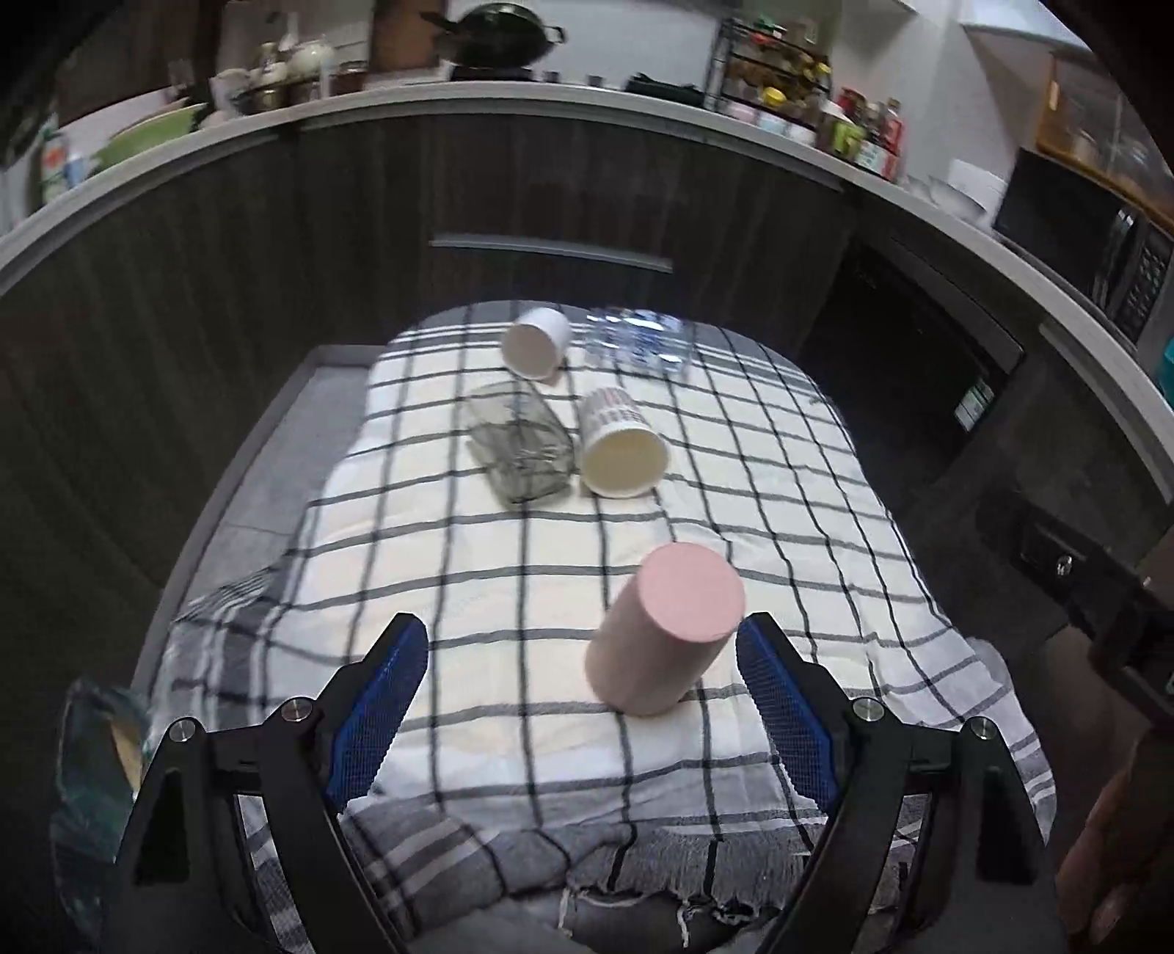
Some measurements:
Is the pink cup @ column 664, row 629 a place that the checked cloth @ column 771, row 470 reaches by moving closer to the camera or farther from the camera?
Closer

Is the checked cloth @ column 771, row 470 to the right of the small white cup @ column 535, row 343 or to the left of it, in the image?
Right

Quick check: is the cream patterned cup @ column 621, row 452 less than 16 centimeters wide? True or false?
True

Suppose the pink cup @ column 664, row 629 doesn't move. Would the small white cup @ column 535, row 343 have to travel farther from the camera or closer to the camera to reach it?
Closer

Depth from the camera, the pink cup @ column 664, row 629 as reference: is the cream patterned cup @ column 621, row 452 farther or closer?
Farther

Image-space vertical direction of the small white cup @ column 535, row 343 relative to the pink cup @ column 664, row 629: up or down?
Up

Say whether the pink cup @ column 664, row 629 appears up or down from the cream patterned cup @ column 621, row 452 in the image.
Down

